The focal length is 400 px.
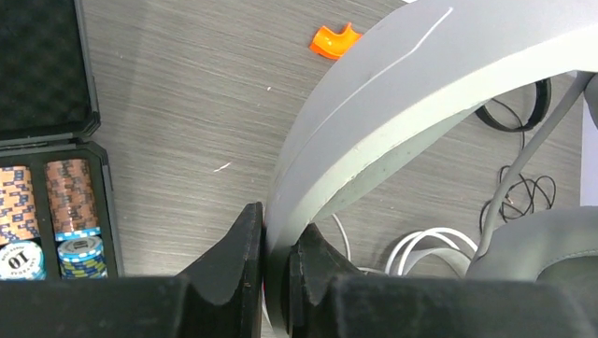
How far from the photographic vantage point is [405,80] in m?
0.084

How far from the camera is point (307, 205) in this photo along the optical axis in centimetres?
9.8

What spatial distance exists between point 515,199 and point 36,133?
2.325ft

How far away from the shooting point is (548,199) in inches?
29.11

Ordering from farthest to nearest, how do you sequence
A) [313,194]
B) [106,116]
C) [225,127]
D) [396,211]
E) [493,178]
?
[493,178], [396,211], [225,127], [106,116], [313,194]

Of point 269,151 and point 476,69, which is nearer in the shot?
point 476,69

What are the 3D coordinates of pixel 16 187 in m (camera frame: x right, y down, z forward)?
(-0.256, 0.016, 0.351)

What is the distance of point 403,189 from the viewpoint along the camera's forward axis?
61.1 cm

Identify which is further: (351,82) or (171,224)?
(171,224)

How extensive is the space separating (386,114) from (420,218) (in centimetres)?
56.6

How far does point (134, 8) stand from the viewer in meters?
0.477

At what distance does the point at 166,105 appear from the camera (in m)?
0.481

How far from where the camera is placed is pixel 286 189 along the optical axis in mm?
105

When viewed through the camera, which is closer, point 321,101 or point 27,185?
point 321,101

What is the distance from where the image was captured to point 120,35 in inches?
18.37

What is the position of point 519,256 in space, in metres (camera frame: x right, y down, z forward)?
(0.097, 0.039, 0.183)

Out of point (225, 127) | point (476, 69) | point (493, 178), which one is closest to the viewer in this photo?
point (476, 69)

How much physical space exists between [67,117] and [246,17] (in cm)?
26.5

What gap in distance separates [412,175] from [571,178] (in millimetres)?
374

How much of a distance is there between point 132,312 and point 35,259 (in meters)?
0.410

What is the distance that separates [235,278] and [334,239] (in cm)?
48.3

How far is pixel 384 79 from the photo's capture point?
89 millimetres

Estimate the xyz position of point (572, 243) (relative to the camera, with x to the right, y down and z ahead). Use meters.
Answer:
(0.118, 0.032, 0.178)
